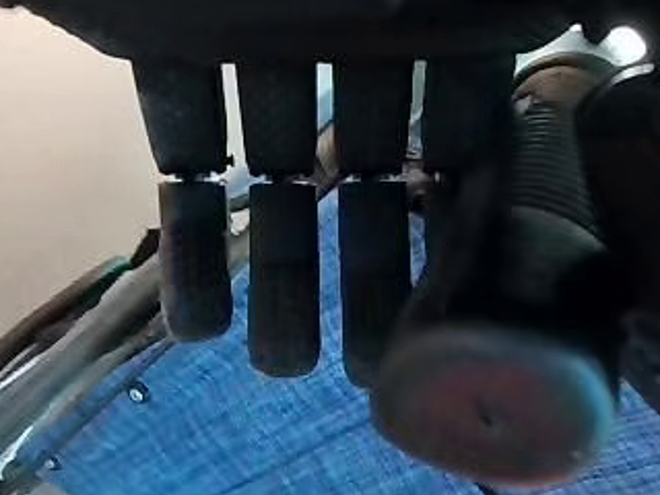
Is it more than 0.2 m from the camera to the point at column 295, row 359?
No
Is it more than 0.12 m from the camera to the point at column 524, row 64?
Yes
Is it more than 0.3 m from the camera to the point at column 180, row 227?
No
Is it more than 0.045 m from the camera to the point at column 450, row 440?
Yes
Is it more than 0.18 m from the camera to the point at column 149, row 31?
No
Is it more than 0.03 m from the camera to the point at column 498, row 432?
Yes
